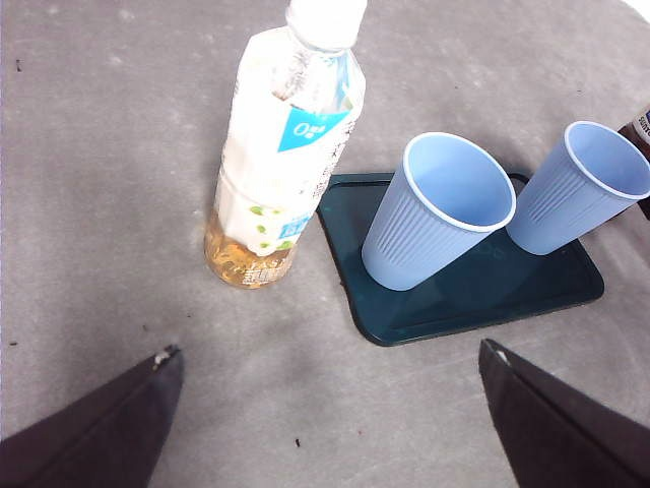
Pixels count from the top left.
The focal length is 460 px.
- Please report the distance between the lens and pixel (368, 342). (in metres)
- 0.345 m, roughly.
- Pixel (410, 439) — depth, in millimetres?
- Maybe 315 mm.
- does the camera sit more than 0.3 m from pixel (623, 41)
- yep
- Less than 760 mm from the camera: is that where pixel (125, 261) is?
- yep
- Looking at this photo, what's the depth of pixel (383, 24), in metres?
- Roughly 0.588 m.
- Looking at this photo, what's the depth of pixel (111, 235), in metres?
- Pixel (111, 235) sits about 0.328 m away.
